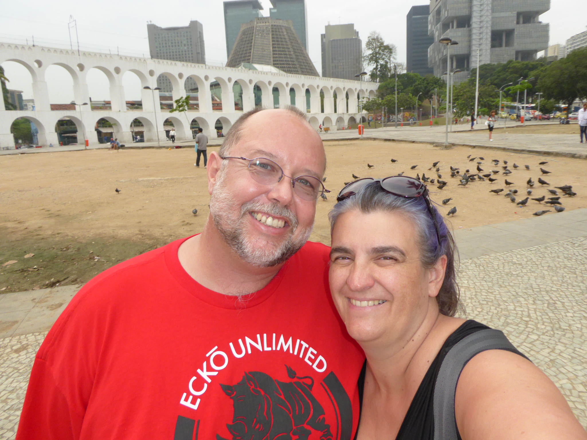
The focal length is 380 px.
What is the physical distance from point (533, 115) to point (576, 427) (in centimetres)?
5802

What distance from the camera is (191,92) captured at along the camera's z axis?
74500 mm

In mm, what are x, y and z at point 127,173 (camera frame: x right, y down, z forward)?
(-6902, -1954, 15797)

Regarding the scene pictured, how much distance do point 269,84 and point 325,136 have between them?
1040 inches

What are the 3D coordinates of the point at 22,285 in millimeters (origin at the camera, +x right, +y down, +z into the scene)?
(-3419, 827, 4785)

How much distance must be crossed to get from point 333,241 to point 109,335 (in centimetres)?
91

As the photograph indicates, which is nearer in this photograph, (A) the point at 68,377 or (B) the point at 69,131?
(A) the point at 68,377

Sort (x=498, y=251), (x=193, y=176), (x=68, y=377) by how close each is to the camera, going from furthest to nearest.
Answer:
(x=193, y=176), (x=498, y=251), (x=68, y=377)

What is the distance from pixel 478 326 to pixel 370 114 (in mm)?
78463

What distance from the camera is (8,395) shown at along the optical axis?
2.74 metres

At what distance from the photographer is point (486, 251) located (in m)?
5.24

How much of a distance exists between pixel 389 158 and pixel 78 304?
52.3 ft

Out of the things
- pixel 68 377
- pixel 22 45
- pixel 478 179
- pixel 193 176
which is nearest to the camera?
pixel 68 377

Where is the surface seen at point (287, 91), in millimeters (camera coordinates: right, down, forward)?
(-959, -21021, 61812)

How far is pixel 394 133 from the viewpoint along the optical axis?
109 feet

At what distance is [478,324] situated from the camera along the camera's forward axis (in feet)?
4.42

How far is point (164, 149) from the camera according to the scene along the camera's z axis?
2950cm

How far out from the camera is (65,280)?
16.0 ft

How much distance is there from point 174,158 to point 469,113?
3983cm

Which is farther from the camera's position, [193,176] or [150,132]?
[150,132]

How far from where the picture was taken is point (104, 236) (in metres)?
6.79

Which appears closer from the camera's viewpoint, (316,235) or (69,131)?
(316,235)

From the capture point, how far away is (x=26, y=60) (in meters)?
37.9
